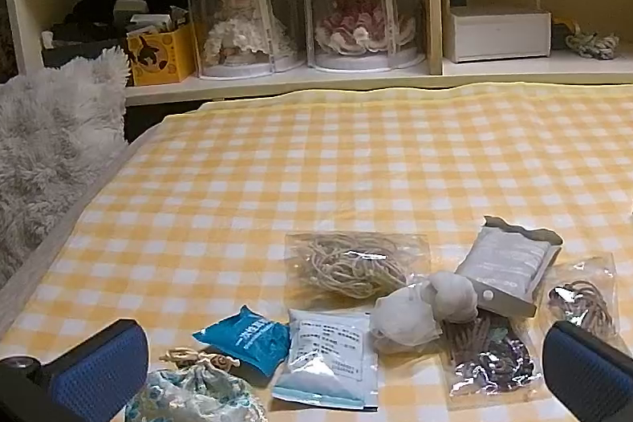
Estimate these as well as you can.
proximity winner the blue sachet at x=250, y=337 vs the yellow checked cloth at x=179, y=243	blue sachet
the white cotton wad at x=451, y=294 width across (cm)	3.8
